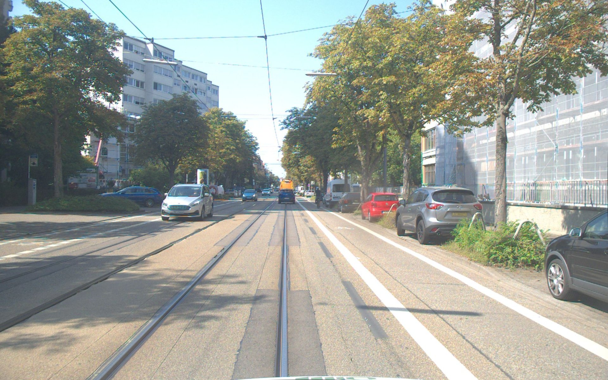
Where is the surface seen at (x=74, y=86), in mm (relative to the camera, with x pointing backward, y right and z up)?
(-26505, -12151, 4944)

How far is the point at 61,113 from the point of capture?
27557 mm

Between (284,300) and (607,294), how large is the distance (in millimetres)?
4309

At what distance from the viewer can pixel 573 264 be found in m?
7.40

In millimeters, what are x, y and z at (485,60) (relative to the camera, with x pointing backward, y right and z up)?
(-11713, 4039, 2756)

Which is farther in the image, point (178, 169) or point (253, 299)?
point (178, 169)

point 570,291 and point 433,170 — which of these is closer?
point 570,291

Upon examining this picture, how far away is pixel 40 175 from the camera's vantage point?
38083 mm

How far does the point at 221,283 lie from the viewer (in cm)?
809

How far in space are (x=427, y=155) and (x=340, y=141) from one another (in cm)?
3192

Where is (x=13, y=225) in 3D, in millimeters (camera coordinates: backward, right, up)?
(-18948, -10956, -1376)

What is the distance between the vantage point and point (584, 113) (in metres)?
31.0

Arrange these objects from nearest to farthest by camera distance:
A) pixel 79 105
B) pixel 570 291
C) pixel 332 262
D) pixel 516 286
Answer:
pixel 570 291
pixel 516 286
pixel 332 262
pixel 79 105

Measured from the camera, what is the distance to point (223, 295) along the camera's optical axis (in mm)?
7157

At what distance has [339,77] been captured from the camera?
1125 inches

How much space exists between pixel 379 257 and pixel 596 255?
5.25 metres

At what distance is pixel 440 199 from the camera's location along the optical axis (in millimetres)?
14895

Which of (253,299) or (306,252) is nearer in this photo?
(253,299)

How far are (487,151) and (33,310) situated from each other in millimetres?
40031

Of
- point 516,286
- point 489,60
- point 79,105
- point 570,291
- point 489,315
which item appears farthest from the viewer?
point 79,105

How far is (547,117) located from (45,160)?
34.5 m

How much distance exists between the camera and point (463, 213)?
1467cm

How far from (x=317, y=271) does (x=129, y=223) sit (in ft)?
47.7
